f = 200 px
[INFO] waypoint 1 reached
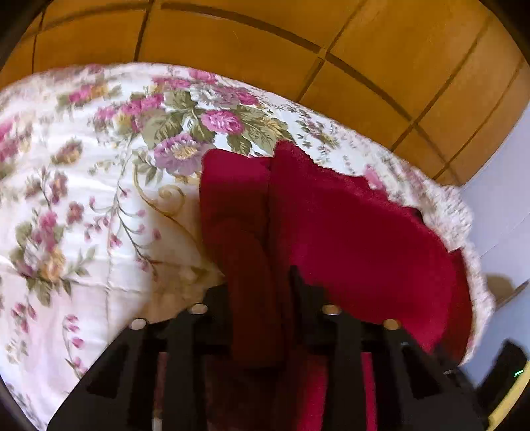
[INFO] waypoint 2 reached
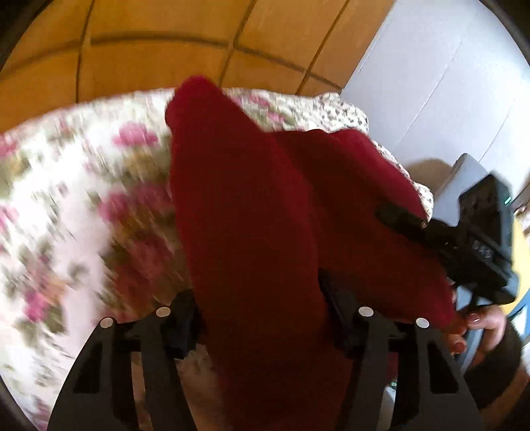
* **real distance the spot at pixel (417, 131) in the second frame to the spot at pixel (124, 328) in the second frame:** 116.1 cm
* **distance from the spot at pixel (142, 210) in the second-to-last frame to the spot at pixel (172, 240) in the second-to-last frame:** 3.2 cm
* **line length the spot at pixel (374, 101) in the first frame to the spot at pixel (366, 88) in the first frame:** 5.4 cm
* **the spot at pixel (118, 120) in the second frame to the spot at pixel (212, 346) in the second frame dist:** 31.7 cm
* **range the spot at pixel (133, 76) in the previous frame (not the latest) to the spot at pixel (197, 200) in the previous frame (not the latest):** 25.6 cm
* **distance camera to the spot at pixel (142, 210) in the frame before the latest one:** 12.2 cm
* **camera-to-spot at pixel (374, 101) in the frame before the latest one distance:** 42.3 cm
